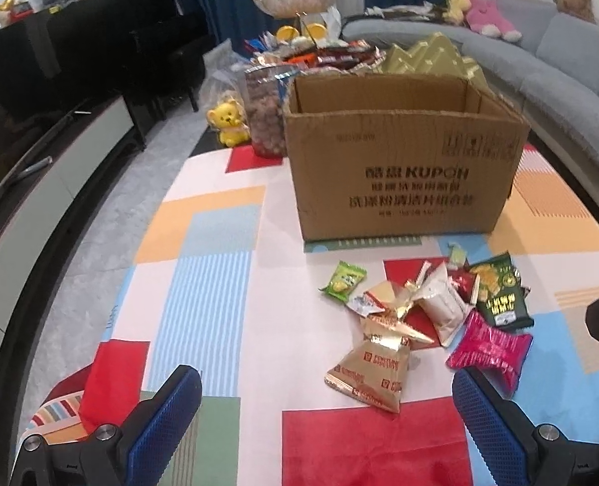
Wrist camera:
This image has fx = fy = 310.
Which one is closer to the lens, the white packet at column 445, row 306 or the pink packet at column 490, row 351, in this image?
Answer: the pink packet
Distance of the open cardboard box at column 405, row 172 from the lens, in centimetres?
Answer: 26.5 cm
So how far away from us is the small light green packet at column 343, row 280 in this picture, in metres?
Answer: 0.288 m
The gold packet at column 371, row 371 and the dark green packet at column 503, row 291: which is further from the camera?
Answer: the dark green packet
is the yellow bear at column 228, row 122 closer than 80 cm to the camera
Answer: yep
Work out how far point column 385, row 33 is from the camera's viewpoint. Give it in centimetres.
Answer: 151.3 cm
